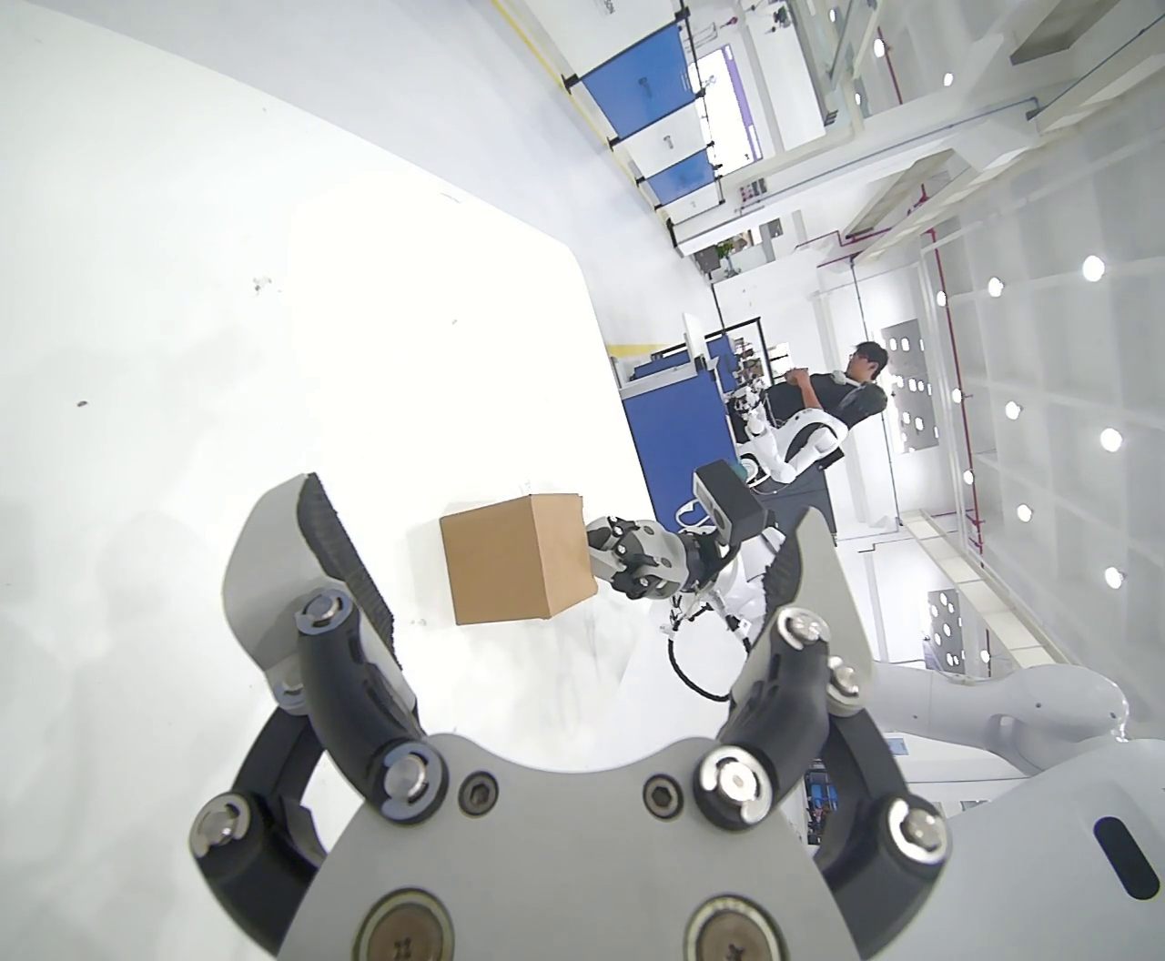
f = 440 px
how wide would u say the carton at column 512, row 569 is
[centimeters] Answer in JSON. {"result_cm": 10.6}
